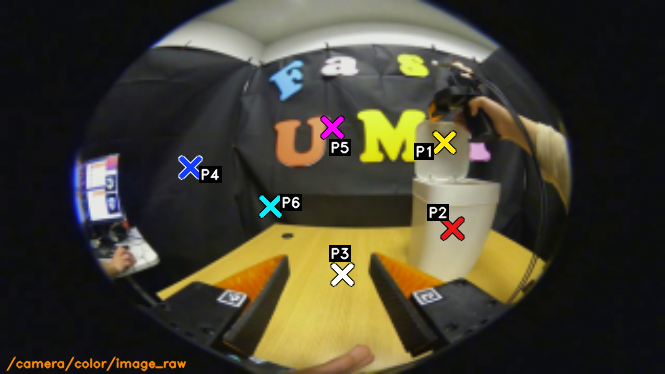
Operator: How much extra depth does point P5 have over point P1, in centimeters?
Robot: About 36.2 centimeters.
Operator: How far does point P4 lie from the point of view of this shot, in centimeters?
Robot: About 53.3 centimeters.
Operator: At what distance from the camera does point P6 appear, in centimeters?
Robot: About 78.2 centimeters.
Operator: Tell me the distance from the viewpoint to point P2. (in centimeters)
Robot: About 25.3 centimeters.
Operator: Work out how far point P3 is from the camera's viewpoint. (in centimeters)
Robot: About 35.2 centimeters.
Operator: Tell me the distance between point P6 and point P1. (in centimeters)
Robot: About 78.0 centimeters.
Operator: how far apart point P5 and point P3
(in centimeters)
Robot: About 67.1 centimeters.
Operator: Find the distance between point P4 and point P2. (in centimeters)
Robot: About 92.1 centimeters.
